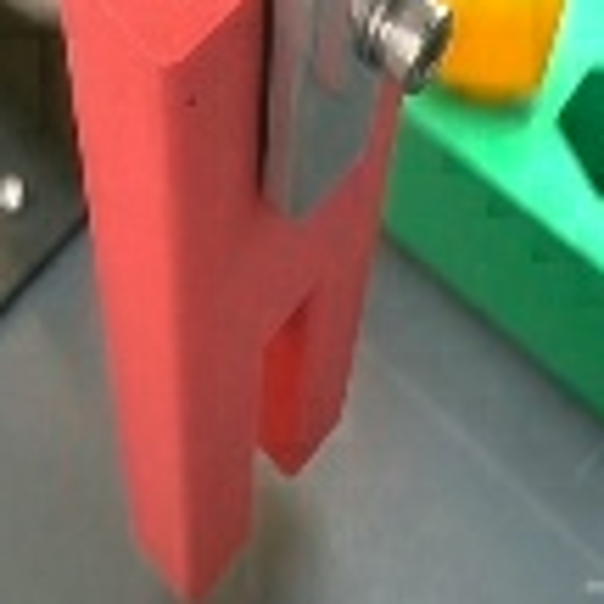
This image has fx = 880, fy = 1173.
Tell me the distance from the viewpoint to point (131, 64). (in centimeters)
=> ~12 cm
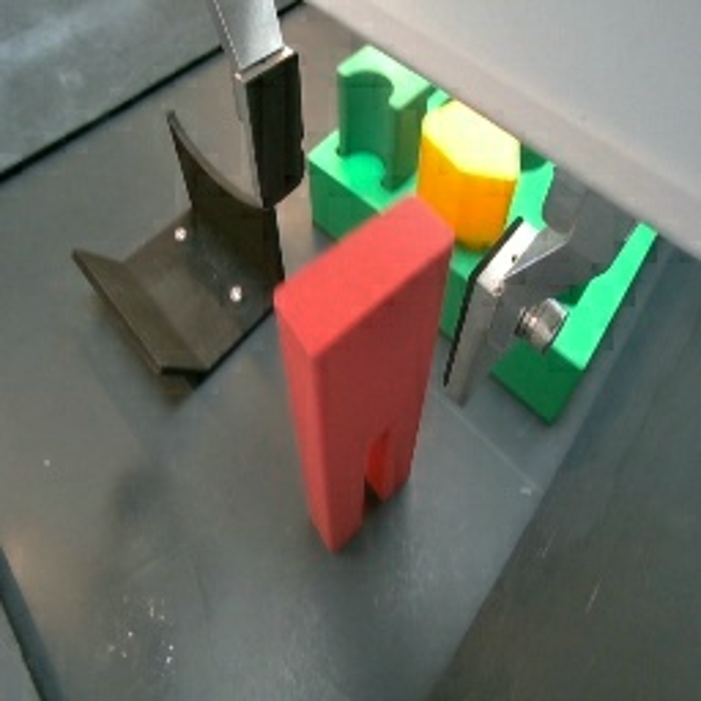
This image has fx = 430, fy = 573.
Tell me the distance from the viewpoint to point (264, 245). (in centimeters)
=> ~31 cm
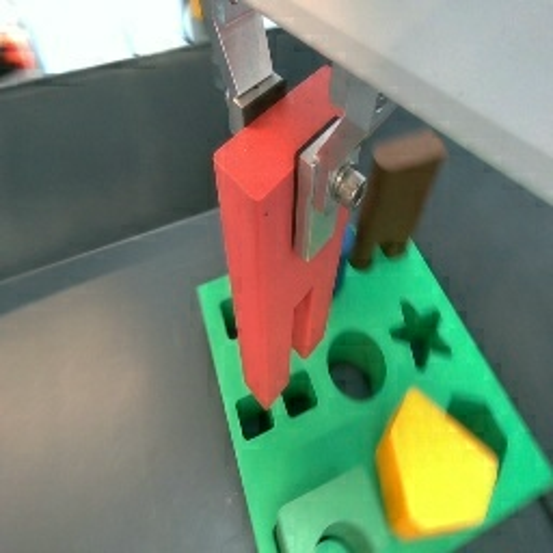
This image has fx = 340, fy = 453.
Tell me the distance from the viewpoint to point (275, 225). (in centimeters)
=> ~13 cm
